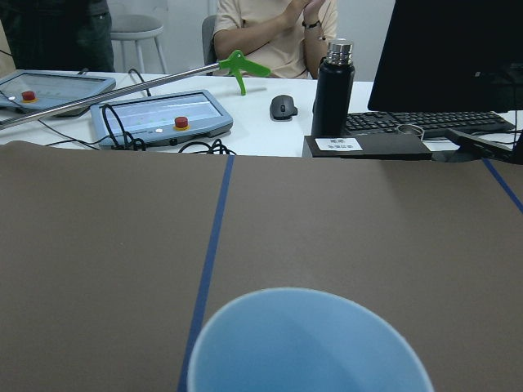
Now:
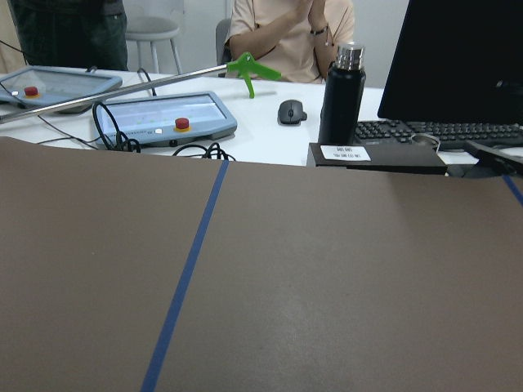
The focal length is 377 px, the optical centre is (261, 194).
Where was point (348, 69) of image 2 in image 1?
[338, 64]
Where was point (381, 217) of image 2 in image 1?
[377, 200]
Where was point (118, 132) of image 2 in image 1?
[124, 132]
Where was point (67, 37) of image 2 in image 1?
[54, 40]
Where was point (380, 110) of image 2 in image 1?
[370, 103]
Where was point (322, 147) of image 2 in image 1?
[316, 139]
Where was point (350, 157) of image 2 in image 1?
[344, 148]
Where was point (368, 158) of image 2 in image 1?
[359, 148]
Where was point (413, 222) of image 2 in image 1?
[405, 203]
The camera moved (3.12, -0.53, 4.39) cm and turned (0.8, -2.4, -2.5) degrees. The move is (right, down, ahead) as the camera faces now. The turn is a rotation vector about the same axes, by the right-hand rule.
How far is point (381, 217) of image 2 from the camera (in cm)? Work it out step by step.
Match in image 1: (377, 200)
Lens distortion: small
With the camera's turn undone = (377, 200) rotated by (-0.8, 2.4, 2.5) degrees = (394, 211)
Parallax in x = 394 - 381 = 13 px
Pixels from centre = 394 - 261 = 133 px
Depth = (focal length * move right - pixels from centre * move ahead) / parallax = (377 * 3.12 - 133 * 4.39) / 13 = (1176.24 - 583.87) / 13 = 592.37 / 13 = 45.6 cm
